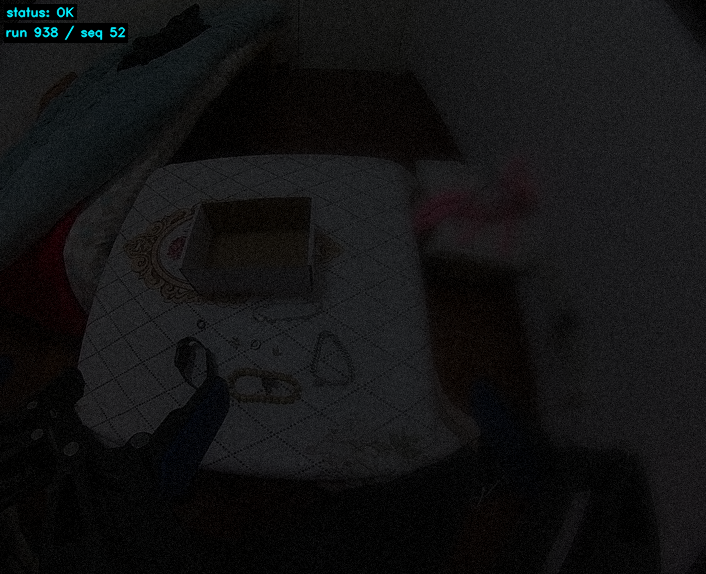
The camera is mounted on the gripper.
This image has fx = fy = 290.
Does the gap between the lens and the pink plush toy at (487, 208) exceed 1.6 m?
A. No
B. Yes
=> A
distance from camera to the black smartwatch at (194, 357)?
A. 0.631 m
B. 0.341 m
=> B
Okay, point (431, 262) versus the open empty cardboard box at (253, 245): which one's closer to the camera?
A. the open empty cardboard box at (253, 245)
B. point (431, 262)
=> A
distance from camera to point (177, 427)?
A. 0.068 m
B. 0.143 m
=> A
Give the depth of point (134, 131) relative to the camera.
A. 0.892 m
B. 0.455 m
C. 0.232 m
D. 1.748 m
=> B
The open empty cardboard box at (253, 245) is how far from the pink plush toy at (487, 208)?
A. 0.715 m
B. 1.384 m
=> A
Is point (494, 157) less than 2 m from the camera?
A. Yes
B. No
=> A
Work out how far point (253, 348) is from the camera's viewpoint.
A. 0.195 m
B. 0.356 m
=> B
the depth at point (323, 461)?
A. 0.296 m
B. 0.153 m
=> A
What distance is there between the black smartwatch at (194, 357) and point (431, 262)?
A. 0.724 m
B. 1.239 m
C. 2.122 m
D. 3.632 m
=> A
